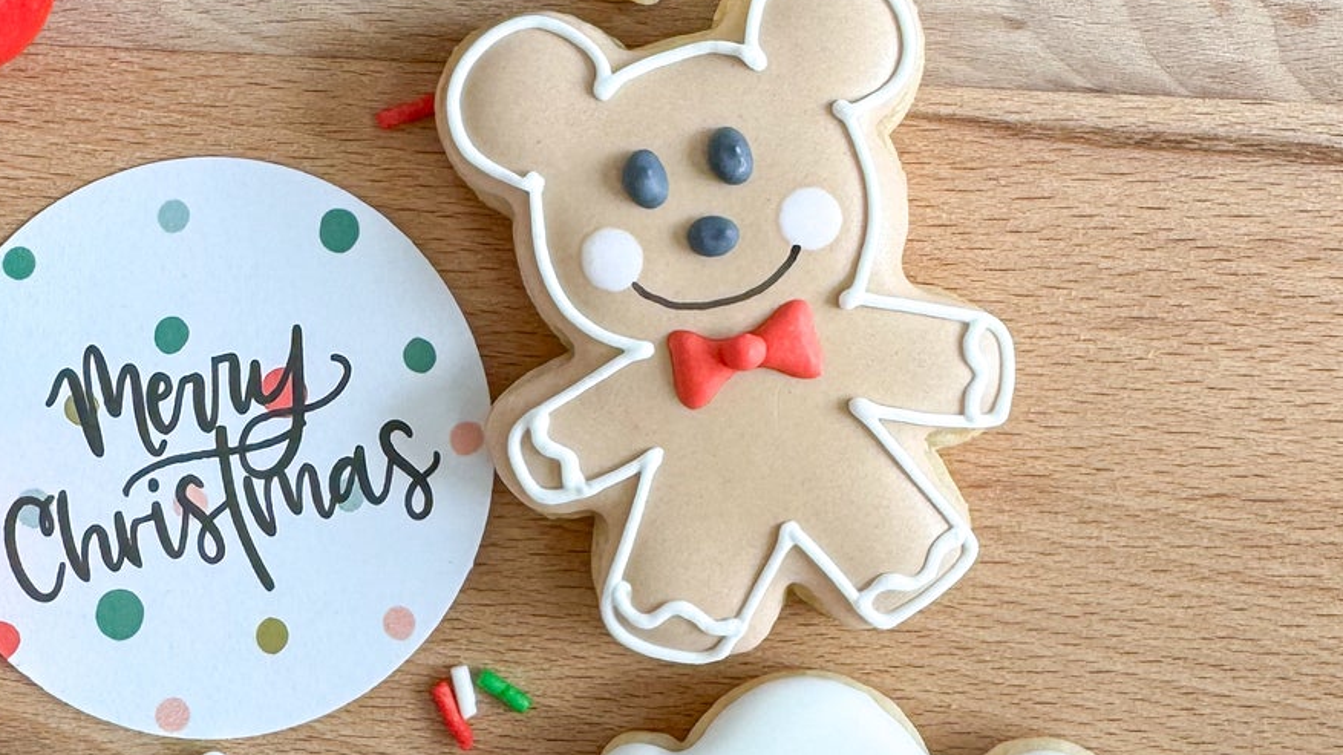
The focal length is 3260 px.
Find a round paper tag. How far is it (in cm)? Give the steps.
Pixel: (212, 446)
Edges: (195, 156), (230, 734)
Apparent size = √((230 − 195)² + (734 − 156)²) = 579 px
Real size ≈ 5.4 cm
Depth = focal length × real size ÷ apparent size = 3260 × 5.4 ÷ 579 = 30.4 cm
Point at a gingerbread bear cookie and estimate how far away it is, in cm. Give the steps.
Pixel: (728, 307)
Edges: (669, 46), (769, 625)
Apparent size = √((769 − 669)² + (625 − 46)²) = 588 px
Real size ≈ 5.3 cm
Depth = focal length × real size ÷ apparent size = 3260 × 5.3 ÷ 588 = 29.4 cm
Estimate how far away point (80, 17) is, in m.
0.306
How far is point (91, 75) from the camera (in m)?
0.305
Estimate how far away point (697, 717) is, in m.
0.304
